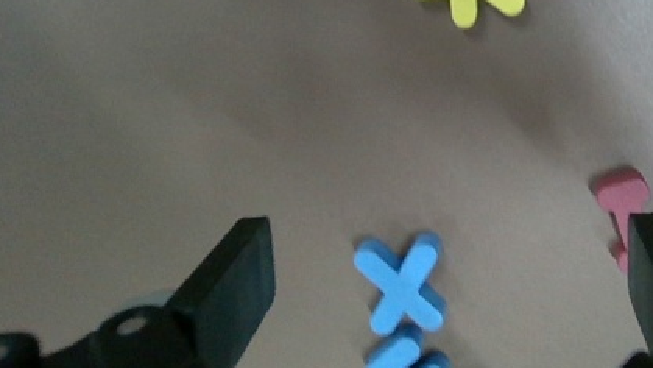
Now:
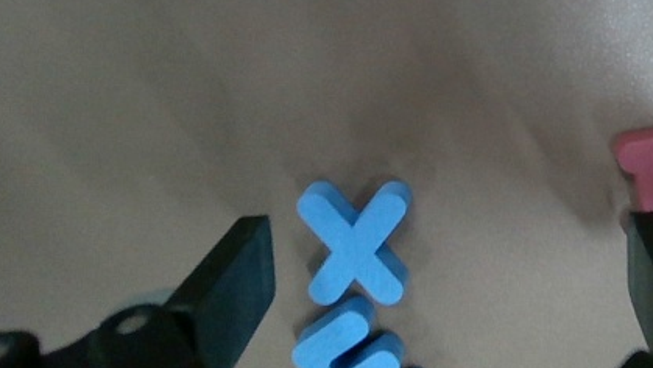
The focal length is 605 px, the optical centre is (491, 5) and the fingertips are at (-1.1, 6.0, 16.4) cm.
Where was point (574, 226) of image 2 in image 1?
[572, 257]
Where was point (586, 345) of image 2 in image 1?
[595, 351]
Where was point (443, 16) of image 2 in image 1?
[447, 103]
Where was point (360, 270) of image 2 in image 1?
[408, 305]
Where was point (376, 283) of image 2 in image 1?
[421, 314]
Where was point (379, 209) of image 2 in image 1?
[417, 256]
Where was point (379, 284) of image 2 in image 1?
[423, 315]
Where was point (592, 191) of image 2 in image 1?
[582, 228]
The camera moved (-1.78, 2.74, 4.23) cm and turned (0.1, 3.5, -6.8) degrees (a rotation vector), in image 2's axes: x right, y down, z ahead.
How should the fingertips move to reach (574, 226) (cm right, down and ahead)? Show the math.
Same point in image 1: (572, 257)
Lens distortion: small
With the camera's turn undone = (572, 257) rotated by (-0.1, -3.5, 6.8) degrees = (505, 263)
Shift in x = 505 - 574 = -69 px
Pixels from centre = 505 - 491 = 14 px
Depth = (focal length · move right - pixels from centre · move ahead) / shift = (605 · (-1.78) - 14 · 4.23) / (-69) = (-1076.9 - 59.22) / (-69) = -1136.12 / (-69) = 16.5 cm
Right of the camera = (x - centre x) · depth / focal length = (574 - 491) · 16.5 / 605 = 2.3 cm
Down from the camera = (y - centre y) · depth / focal length = (226 - 5) · 16.5 / 605 = 6.0 cm
From the fingertips = (right, down, depth) - fingertips = (2.3, 6.0, 16.5) - (-1.1, 6.0, 16.4) = (3.4, 0.0, 0.1) cm
Is that point where the fingertips would close? maybe
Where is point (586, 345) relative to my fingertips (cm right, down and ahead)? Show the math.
Same point in image 1: (595, 351)
Lens distortion: small
With the camera's turn undone = (595, 351) rotated by (-0.1, -3.5, 6.8) degrees = (516, 358)
Shift in x = 516 - 586 = -70 px
Pixels from centre = 516 - 491 = 25 px
Depth = (focal length · move right - pixels from centre · move ahead) / shift = (605 · (-1.78) - 25 · 4.23) / (-70) = (-1076.9 - 105.75) / (-70) = -1182.65 / (-70) = 16.9 cm
Right of the camera = (x - centre x) · depth / focal length = (586 - 491) · 16.9 / 605 = 2.7 cm
Down from the camera = (y - centre y) · depth / focal length = (345 - 5) · 16.9 / 605 = 9.5 cm
From the fingertips = (right, down, depth) - fingertips = (2.7, 9.5, 16.9) - (-1.1, 6.0, 16.4) = (3.8, 3.5, 0.5) cm
Is that point where the fingertips would close? no
